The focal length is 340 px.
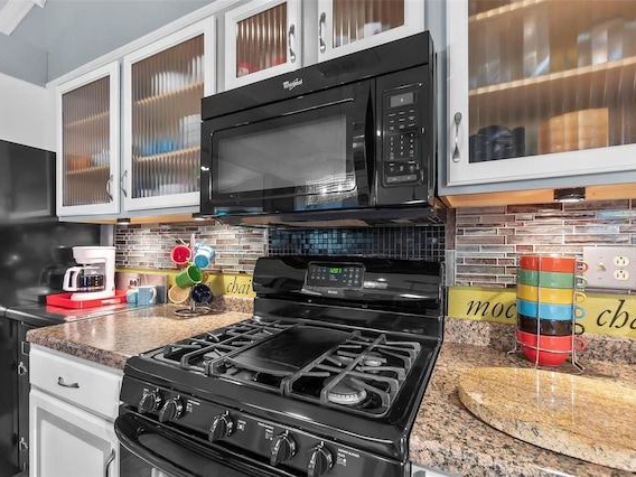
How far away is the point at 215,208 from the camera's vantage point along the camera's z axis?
125 centimetres

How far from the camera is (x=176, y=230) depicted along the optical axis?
195 cm

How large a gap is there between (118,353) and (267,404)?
0.59 m

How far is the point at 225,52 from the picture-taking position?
4.34ft

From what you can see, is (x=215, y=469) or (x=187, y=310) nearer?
(x=215, y=469)

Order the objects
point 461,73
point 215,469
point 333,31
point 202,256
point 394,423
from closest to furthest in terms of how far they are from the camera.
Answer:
point 394,423, point 215,469, point 461,73, point 333,31, point 202,256

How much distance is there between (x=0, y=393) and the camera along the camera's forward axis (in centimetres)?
176

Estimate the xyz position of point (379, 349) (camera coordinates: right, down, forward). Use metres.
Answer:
(0.18, 0.34, 1.01)

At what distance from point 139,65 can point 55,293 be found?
1.38 m

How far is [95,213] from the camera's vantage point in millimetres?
1780

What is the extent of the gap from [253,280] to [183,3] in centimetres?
158

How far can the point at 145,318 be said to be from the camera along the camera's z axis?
1550 mm

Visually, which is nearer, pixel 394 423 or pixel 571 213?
pixel 394 423

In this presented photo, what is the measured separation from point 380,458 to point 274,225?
1.01 metres

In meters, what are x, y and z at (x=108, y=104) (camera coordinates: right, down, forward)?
(-1.06, -0.68, 1.74)

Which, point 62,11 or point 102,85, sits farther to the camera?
point 62,11

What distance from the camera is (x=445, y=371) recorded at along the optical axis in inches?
34.7

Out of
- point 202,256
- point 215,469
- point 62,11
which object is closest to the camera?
point 215,469

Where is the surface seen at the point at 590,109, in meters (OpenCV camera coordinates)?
(0.66, -0.31, 0.79)

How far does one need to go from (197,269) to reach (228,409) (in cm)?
103

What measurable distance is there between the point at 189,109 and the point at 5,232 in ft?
4.04

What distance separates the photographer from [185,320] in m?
1.50

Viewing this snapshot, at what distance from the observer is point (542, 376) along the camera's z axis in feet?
2.52
